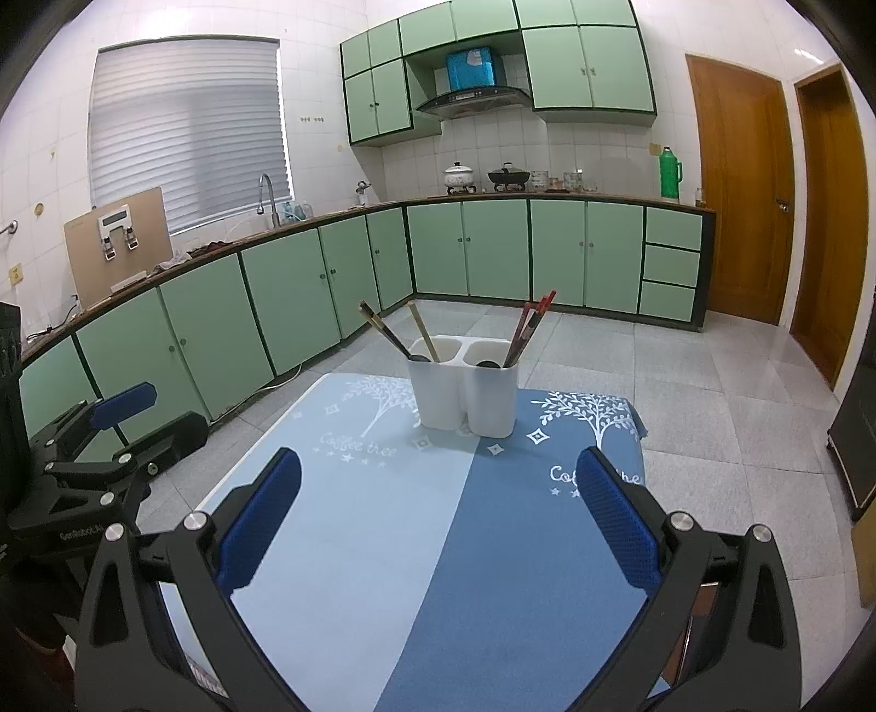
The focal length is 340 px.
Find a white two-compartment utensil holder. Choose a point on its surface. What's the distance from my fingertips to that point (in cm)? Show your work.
Where the fingertips would meet: pixel (442, 450), depth ≈ 12.9 cm
White two-compartment utensil holder: pixel (454, 386), depth ≈ 44.9 cm
Forward = object depth − fingertip depth = 44.9 − 12.9 = 32.0 cm
Right of the fingertips ≈ 2.0 cm
Down from the fingertips ≈ 0.2 cm
Total distance = √(forward² + right² + down²) = √(32.0² + 2.0² + 0.2²) = 32.1 cm
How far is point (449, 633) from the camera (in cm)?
23.2
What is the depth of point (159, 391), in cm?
105.9
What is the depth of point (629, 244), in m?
1.692
